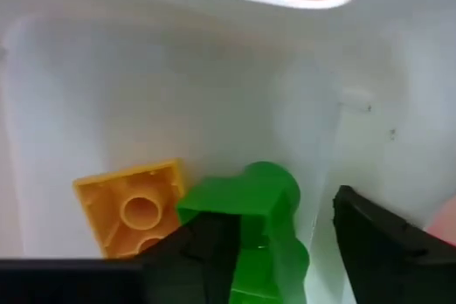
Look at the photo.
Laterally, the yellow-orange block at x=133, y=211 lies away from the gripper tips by 0.054 m left.
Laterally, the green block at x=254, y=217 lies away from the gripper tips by 0.012 m left.
